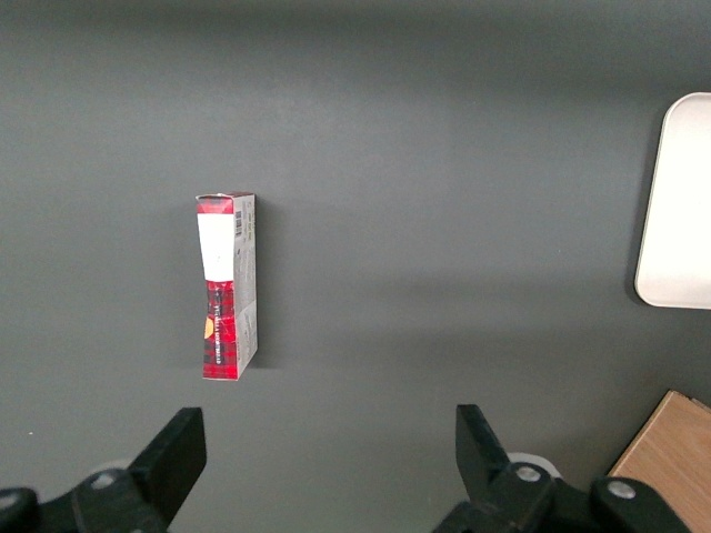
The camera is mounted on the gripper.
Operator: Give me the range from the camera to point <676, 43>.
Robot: The distance between the lens and point <676, 43> is 19.5 inches.
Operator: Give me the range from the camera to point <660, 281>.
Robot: The distance between the lens and point <660, 281> is 21.6 inches.
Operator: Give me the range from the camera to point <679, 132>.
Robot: The distance between the lens and point <679, 132> is 20.1 inches.
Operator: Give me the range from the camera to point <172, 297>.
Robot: The distance between the lens and point <172, 297> is 21.8 inches.
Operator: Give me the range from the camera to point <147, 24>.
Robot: The distance between the lens and point <147, 24> is 19.3 inches.
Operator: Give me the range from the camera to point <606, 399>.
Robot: The distance between the lens and point <606, 399> is 22.9 inches.
